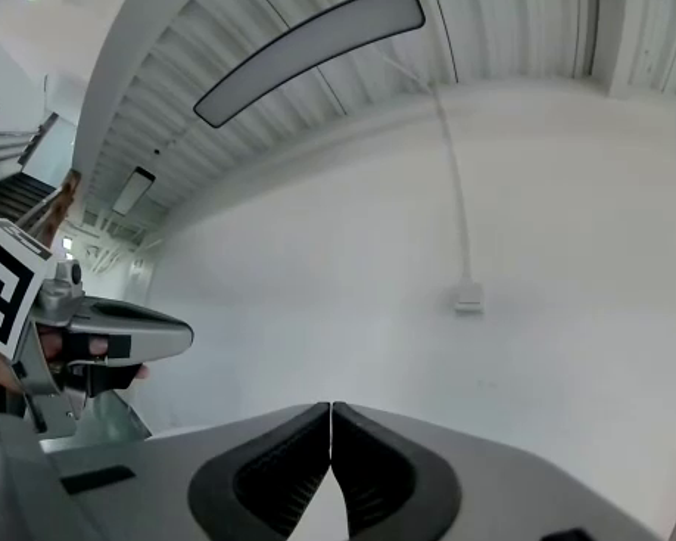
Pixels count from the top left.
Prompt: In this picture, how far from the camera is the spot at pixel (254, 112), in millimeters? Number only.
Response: 1356

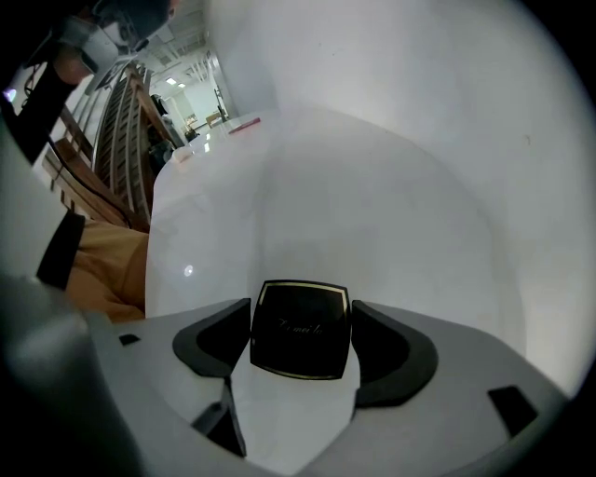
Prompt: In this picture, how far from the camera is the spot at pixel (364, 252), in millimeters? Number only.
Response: 134

